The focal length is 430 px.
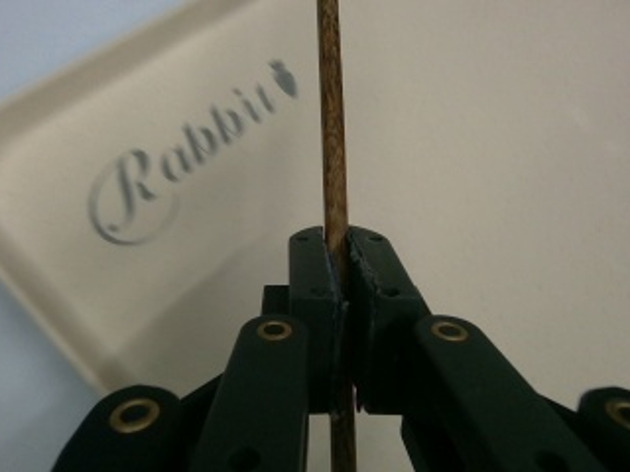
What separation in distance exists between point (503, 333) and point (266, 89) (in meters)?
0.133

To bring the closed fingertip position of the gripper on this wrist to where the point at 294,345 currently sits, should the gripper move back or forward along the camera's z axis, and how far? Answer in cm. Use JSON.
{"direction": "back", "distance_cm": 4.6}

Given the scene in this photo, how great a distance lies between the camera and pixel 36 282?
0.132 meters

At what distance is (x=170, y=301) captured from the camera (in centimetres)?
13.9

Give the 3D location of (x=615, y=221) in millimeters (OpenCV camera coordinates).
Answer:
(126, -6, 184)

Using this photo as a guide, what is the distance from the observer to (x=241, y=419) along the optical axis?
0.052 meters

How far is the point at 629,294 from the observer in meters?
0.171

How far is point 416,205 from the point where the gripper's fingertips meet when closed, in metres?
0.069

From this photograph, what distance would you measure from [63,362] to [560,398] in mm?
164

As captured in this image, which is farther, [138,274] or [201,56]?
[201,56]

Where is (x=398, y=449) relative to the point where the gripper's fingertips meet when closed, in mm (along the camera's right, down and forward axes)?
(20, 56, 13)

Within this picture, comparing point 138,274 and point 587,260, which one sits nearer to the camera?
point 138,274

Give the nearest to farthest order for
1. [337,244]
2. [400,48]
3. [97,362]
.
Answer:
[337,244], [97,362], [400,48]

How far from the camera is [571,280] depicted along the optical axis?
0.169 metres

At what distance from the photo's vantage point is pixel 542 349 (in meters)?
0.156

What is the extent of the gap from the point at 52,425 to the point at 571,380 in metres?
0.170

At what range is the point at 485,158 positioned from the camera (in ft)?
0.608

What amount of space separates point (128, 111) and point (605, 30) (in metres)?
0.248

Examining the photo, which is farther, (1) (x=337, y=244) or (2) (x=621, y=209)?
(2) (x=621, y=209)

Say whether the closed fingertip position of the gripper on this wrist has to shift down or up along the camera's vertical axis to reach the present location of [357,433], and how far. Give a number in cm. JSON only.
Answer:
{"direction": "down", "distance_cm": 4.9}

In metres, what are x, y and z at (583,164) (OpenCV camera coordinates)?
(0.119, -0.032, 0.193)

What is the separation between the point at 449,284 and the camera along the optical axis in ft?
0.522

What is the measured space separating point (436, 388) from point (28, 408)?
0.121 metres

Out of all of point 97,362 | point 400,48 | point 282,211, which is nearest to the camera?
point 97,362

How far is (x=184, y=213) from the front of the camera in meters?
0.152

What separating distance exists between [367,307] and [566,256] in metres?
0.131

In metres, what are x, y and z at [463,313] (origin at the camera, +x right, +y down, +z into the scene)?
(0.053, 0.028, 0.156)
